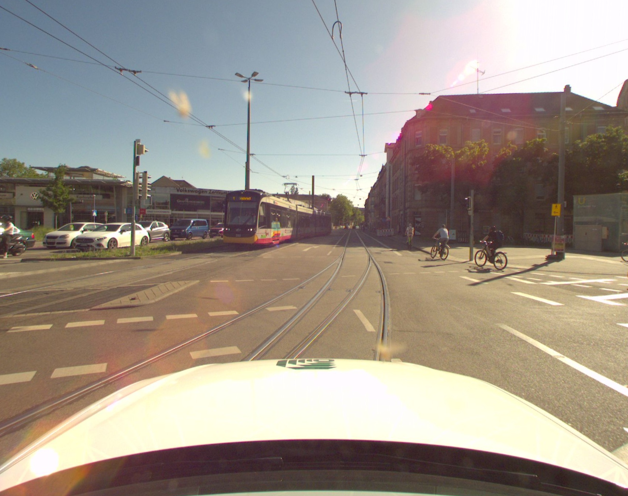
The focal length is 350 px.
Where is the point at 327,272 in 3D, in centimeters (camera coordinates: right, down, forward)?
(45, 82, 1231)

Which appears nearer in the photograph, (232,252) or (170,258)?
(170,258)

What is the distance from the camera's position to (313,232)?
135 ft

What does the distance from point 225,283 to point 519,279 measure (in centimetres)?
911

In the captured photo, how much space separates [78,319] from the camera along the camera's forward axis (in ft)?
18.8

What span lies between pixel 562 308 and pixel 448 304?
2123 mm

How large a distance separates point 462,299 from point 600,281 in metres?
6.88

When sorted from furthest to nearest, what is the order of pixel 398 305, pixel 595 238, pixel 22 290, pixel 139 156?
pixel 595 238 → pixel 139 156 → pixel 22 290 → pixel 398 305

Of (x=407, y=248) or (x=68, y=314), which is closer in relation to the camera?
(x=68, y=314)

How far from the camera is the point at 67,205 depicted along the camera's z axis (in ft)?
108

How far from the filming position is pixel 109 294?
838 cm

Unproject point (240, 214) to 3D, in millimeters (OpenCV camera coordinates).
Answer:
(-4643, -2130, 21941)

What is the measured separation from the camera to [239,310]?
22.1 feet

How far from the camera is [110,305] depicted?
6.66 m

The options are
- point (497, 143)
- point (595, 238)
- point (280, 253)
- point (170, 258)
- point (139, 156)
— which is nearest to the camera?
point (139, 156)

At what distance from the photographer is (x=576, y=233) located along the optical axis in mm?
28024

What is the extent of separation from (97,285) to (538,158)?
43363 mm

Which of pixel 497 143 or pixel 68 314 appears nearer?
pixel 68 314

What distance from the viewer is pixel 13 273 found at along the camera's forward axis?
1017cm

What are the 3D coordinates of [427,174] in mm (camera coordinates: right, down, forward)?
(11590, -7556, 36524)

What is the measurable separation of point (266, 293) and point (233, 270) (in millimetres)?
4038

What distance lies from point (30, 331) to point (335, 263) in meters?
11.6

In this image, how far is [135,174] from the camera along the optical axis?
14.0m
